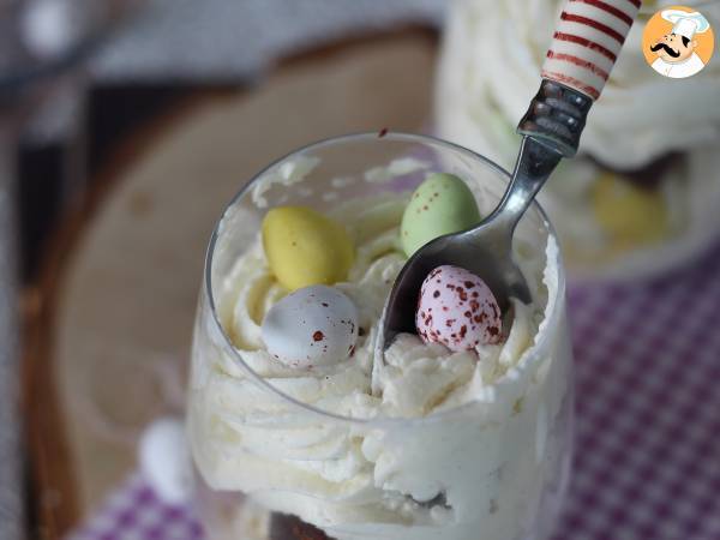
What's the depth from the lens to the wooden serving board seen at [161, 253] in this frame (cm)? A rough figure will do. 53 cm
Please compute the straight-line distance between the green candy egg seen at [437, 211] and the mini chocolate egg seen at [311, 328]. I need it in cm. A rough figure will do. 4 cm
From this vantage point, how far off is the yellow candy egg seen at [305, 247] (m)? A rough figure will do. 0.38 m
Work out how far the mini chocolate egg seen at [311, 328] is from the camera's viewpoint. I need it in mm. 358 mm
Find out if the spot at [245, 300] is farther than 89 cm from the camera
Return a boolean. False
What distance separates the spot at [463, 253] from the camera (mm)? 379 mm
